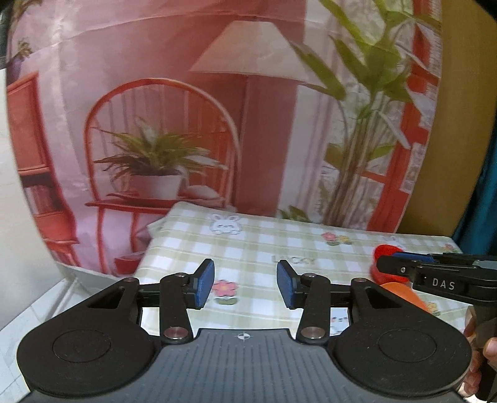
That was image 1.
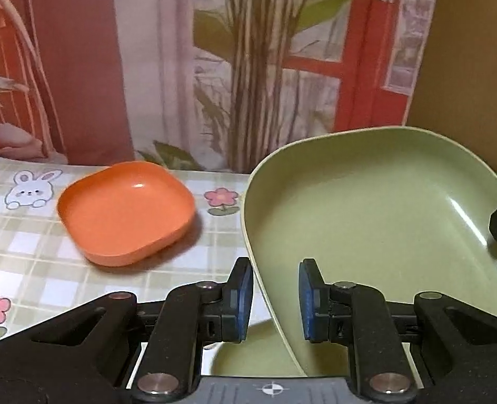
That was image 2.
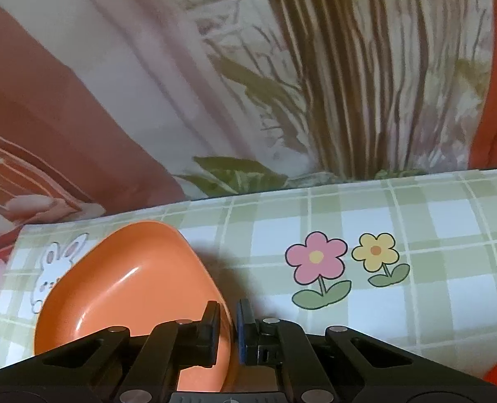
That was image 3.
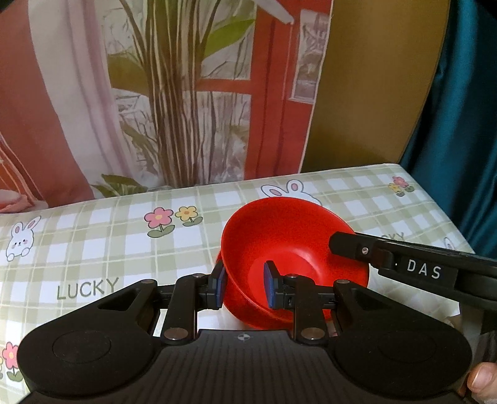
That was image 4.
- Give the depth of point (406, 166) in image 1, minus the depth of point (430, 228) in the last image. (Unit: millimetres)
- 184 millimetres
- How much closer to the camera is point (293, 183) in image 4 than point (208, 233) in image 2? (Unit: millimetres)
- 57 millimetres
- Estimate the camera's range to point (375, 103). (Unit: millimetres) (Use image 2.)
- roughly 480 millimetres
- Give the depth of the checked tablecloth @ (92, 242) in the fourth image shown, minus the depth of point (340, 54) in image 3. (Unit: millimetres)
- 77 millimetres
